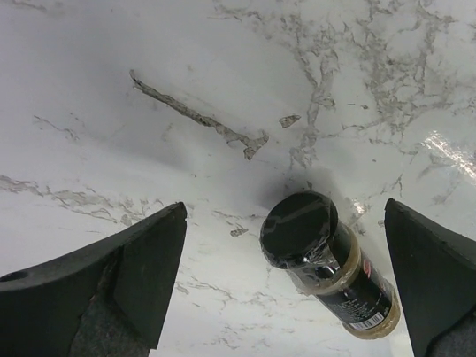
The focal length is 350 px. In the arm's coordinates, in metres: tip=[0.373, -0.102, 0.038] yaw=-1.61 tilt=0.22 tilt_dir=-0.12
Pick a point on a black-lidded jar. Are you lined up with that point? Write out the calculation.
Black-lidded jar: pixel (305, 240)
Spot straight below the gripper: (283, 168)
Error right in the picture ≈ 0.010 m
Error up in the picture ≈ -0.013 m
Picture right, in the arm's axes = (cos(yaw), sin(yaw)) = (cos(-1.61), sin(-1.61)) = (-0.039, -0.999)
Picture up, in the arm's axes = (-sin(yaw), cos(yaw)) = (0.999, -0.039)
Move = error right · picture right + error up · picture up = 0.010 · (-0.039, -0.999) + (-0.013) · (0.999, -0.039) = (-0.013, -0.009) m
Target = tip + move = (0.373, -0.102) + (-0.013, -0.009) = (0.360, -0.111) m
Distance to move = √((-0.013)² + (-0.009)²) = 0.016 m
Lined up (within 0.02 m)? 0.016 < 0.02, so yes
